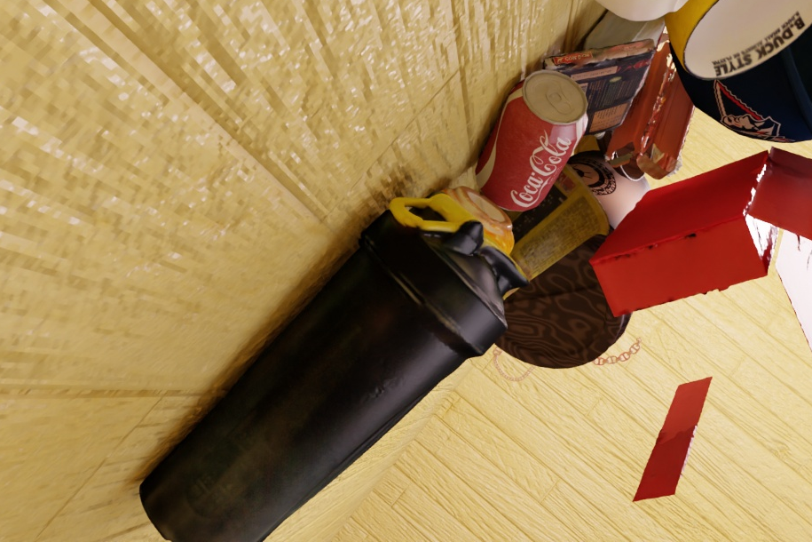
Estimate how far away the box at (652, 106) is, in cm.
82.1
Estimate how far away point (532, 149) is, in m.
0.513
